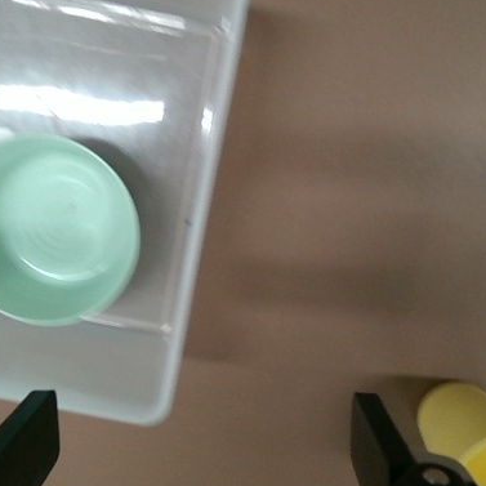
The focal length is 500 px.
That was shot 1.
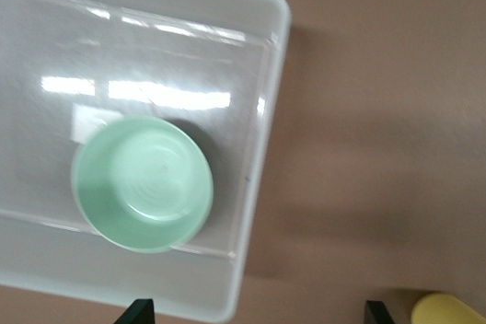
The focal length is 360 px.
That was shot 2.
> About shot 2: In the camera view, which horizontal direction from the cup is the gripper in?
Right.
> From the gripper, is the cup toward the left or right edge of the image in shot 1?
Left.
